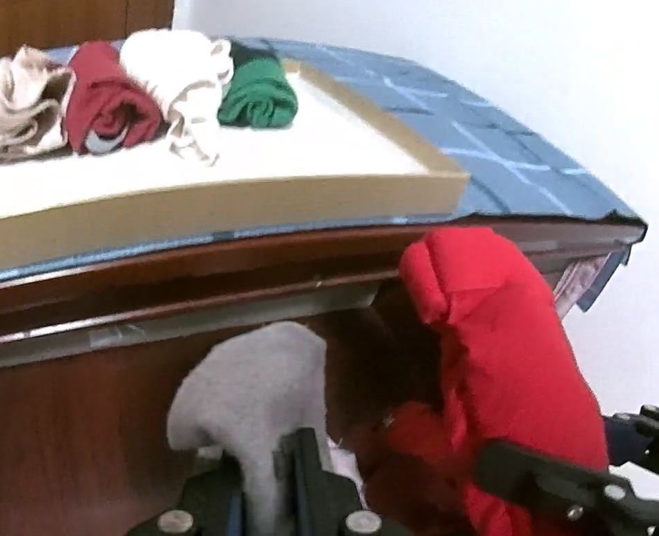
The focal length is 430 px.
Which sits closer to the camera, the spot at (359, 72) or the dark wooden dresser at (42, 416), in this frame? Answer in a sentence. Measured from the camera, the closer of the spot at (359, 72) and the dark wooden dresser at (42, 416) is the dark wooden dresser at (42, 416).
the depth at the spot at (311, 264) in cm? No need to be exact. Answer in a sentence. The range from the camera to the spot at (311, 264) is 25 cm.
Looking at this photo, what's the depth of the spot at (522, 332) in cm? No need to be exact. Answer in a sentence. Seen from the camera, the spot at (522, 332) lies at a depth of 14 cm.
